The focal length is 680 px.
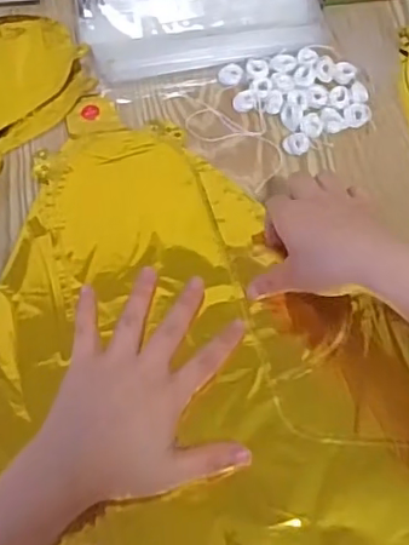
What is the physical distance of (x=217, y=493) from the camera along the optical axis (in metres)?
0.441

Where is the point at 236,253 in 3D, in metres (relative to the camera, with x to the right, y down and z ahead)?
(0.024, -0.015, 0.505)

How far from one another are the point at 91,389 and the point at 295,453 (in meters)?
0.135

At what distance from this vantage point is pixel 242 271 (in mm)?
499

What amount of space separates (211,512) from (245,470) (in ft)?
0.104

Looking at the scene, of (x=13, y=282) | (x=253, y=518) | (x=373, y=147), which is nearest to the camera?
(x=253, y=518)

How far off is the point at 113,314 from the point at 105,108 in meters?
0.176

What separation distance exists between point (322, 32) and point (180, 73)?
0.137 m

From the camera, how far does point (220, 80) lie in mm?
567

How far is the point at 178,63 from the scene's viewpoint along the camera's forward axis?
571 mm

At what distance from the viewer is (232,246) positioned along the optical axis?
50.7 cm

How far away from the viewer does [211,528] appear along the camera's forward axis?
435 millimetres

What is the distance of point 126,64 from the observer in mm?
563

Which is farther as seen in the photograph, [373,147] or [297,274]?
[373,147]

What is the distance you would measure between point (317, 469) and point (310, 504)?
0.067 feet

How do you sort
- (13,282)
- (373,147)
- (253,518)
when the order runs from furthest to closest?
1. (373,147)
2. (13,282)
3. (253,518)

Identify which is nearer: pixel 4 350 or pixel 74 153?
pixel 4 350

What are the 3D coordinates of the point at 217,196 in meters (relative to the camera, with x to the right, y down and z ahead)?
(0.010, -0.059, 0.523)

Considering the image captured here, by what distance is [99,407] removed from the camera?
0.429 metres

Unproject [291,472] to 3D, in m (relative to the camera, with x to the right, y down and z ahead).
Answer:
(0.054, 0.122, 0.448)

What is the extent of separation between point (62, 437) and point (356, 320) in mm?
215

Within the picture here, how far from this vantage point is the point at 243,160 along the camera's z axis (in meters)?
0.539

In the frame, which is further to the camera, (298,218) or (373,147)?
(373,147)
